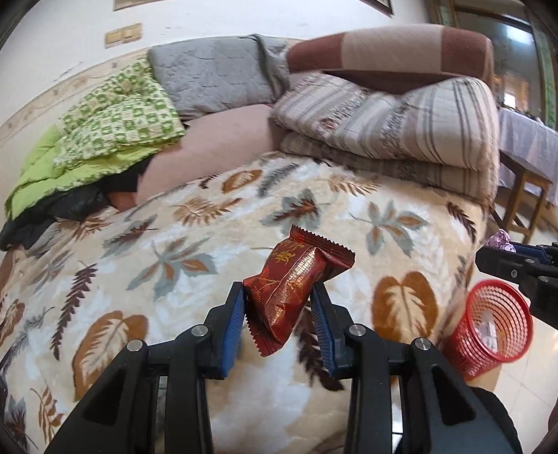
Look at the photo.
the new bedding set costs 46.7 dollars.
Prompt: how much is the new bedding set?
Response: the new bedding set costs 46.7 dollars.

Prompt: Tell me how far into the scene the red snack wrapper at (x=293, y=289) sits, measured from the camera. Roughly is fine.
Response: 101 mm.

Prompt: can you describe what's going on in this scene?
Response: a gripper with black fingers is holding up a shiny red packet in front of a bed with a patterned sheet. pillows and folded fabrics are piled along the far side of the bed, and a pink basket sits on the tiled floor to the right. part of another black device shows at the right edge.

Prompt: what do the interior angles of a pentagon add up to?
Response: 540 degrees

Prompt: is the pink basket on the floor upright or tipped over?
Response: upright

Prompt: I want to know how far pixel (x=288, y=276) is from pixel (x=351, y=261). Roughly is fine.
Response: 35 mm.

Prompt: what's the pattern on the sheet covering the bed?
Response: it has a print of leaves in browns, blue-greys and dark purples on a cream background.

